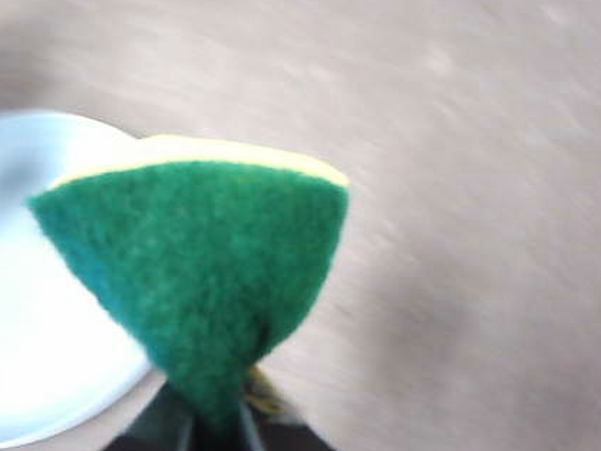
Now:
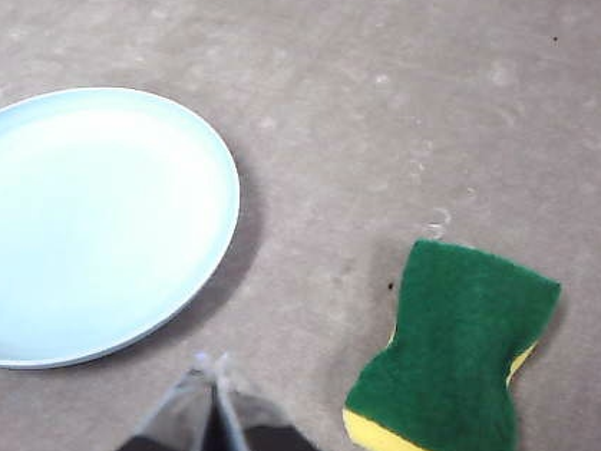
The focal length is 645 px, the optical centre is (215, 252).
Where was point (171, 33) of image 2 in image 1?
[88, 26]
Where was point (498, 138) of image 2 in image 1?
[430, 136]
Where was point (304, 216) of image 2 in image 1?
hidden
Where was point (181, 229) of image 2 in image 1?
hidden
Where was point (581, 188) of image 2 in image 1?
[510, 187]
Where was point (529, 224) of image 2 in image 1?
[463, 231]
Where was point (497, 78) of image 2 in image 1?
[426, 64]
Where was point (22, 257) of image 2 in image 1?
out of view
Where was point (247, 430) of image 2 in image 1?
on the gripper
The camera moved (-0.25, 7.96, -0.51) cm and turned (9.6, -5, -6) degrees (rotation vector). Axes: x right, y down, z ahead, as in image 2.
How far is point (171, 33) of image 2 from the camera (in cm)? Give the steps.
In image 1: (88, 26)
Lens distortion: small
Corrected for the turn = (88, 26) rotated by (-9.6, 5, 6) degrees = (167, 135)
Disparity in y = 135 - 33 = 102 px
Pixels from centre = 135 - 252 = -117 px
Depth = (focal length × move down - pixels from centre × move ahead) / disparity = (645 × 7.96 - (-117) × (-0.51)) / 102 = (5134.2 - 59.67) / 102 = 5074.53 / 102 = 49.8 cm
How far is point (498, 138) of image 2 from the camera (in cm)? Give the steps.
In image 1: (430, 136)
Lens distortion: small
Corrected for the turn = (430, 136) rotated by (-9.6, 5, 6) degrees = (497, 270)
Disparity in y = 270 - 138 = 132 px
Pixels from centre = 270 - 252 = 18 px
Depth = (focal length × move down - pixels from centre × move ahead) / disparity = (645 × 7.96 - 18 × (-0.51)) / 132 = (5134.2 - (-9.18)) / 132 = 5143.38 / 132 = 39.0 cm
